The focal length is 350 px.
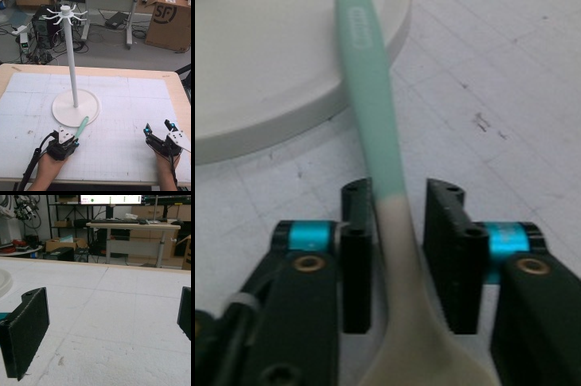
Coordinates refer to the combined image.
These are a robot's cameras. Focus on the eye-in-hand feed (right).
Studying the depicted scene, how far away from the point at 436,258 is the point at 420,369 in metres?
0.03

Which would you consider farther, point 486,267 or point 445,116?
point 445,116

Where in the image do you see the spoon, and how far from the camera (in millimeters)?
(377, 129), 107 millimeters

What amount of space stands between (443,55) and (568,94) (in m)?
0.06

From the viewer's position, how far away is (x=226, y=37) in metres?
0.14

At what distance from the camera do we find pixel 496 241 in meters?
0.08

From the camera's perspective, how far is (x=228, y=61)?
136mm

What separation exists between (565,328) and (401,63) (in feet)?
0.43

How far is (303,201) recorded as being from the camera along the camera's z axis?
118 mm

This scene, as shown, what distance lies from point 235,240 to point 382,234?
0.05 metres

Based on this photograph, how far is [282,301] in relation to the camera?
0.06m

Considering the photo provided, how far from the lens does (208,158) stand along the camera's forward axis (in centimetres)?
12.2

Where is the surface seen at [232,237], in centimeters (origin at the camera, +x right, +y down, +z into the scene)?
(-5.0, 1.4, 11.0)

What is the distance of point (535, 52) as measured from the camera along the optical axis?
0.549 ft

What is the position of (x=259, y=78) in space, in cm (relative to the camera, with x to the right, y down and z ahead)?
(-5.0, -4.5, 13.2)

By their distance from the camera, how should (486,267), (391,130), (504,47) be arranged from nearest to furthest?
(486,267)
(391,130)
(504,47)

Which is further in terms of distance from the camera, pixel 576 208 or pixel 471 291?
pixel 576 208

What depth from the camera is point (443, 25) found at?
0.569 ft
